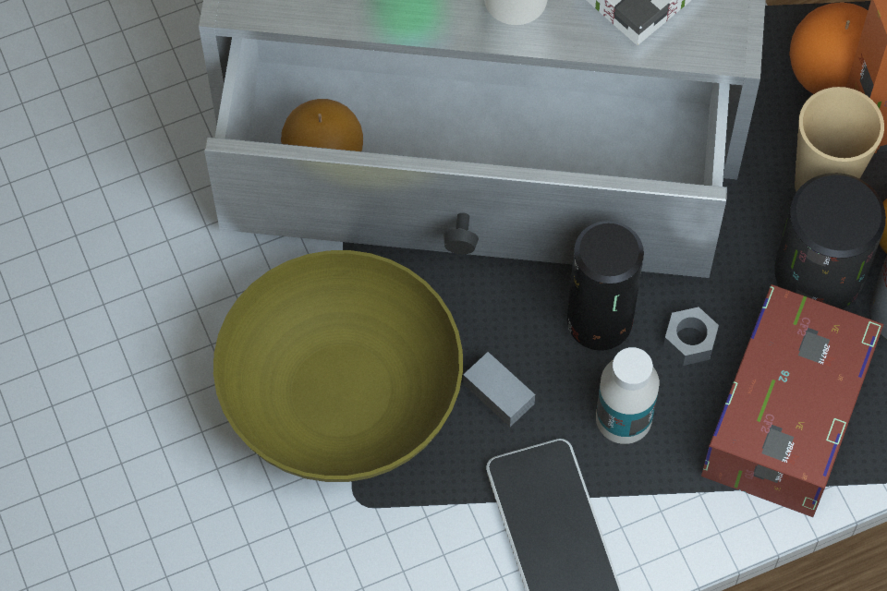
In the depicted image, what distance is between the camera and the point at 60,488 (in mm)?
1893

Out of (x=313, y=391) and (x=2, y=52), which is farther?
(x=2, y=52)

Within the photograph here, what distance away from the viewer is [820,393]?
1851 mm

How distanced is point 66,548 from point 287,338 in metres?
0.241

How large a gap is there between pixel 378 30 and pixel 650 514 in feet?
1.421

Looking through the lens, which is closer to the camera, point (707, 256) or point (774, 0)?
point (707, 256)

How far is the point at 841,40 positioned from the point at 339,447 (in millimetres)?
529

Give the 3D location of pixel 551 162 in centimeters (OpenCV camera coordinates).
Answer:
(8.9, -11.1, 199.5)

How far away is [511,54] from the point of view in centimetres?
186.5

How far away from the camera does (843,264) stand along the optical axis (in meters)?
1.867

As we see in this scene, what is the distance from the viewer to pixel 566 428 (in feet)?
6.271

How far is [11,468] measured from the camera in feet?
6.232

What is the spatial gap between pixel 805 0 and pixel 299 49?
1160 mm

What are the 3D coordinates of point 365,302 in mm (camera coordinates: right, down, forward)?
(-63, 6, 1937)

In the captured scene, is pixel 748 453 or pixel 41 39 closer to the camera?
pixel 748 453

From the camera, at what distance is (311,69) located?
2.034 m

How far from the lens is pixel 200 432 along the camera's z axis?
75.27 inches

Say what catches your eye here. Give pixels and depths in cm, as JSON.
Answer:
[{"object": "bottle", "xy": [627, 396], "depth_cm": 183.2}, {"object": "nut", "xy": [694, 321], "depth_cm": 193.7}]
